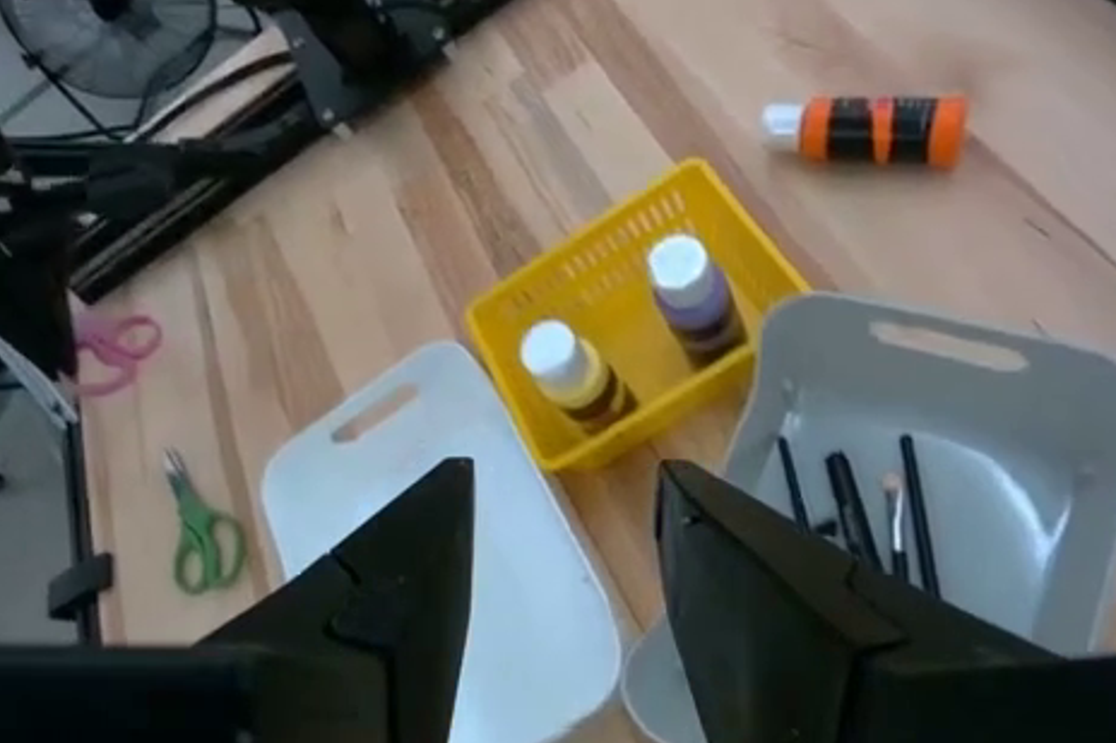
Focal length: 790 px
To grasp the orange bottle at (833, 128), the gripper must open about 32 millimeters.
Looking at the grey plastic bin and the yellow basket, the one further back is the yellow basket.
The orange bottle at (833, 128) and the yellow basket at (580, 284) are 159 millimeters apart.
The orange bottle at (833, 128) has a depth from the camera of 420 millimeters.
